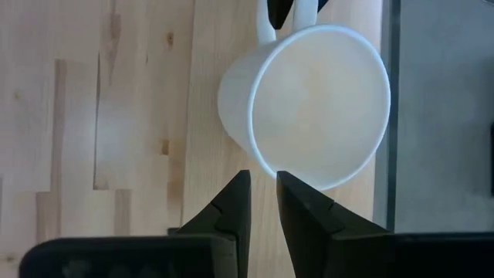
<question>How far must I push the gripper forward so the fingertips line up with the mug at column 309, row 108?</question>
<answer>Roughly 3 in</answer>
<question>Would you need to slide right to line up with the mug at column 309, row 108? (yes/no)</question>
<answer>Yes</answer>
